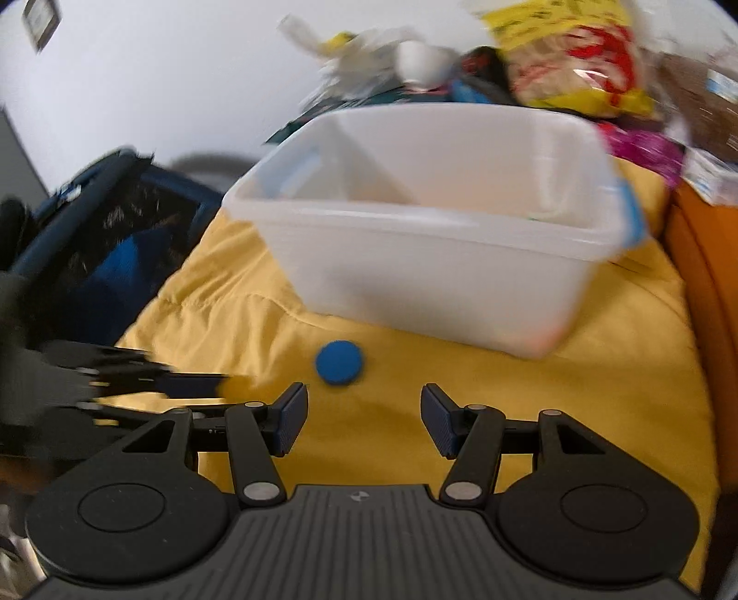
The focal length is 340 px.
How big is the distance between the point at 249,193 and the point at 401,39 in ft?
1.338

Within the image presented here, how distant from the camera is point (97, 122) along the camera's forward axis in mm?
851

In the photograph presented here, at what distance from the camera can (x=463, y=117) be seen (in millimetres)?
270

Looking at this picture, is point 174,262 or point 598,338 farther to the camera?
point 174,262

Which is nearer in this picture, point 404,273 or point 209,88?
point 404,273

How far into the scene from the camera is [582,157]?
22.0 centimetres

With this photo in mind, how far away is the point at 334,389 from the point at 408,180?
227 mm

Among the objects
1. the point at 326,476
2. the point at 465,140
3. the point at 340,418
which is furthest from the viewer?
the point at 465,140

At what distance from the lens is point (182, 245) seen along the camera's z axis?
837 mm

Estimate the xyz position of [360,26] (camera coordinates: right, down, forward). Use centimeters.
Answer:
(-1.0, -54.2, 49.6)

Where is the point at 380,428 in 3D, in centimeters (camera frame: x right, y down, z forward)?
(1.1, 8.5, 23.8)

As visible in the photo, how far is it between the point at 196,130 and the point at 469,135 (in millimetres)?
879

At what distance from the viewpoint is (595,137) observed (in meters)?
0.193

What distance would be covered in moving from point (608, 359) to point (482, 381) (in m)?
0.108

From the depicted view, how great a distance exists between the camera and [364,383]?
26.4 cm

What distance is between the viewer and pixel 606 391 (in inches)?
8.08

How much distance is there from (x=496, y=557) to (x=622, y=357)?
258mm

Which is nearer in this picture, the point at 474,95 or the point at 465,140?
the point at 465,140

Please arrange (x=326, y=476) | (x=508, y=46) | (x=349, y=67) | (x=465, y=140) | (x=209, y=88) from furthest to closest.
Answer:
(x=209, y=88), (x=349, y=67), (x=508, y=46), (x=465, y=140), (x=326, y=476)

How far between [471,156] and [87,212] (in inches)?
23.28

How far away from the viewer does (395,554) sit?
4.1 centimetres

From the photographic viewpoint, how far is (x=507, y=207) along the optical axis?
1.043 ft

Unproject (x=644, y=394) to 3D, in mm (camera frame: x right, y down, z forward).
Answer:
(211, 64, 191)
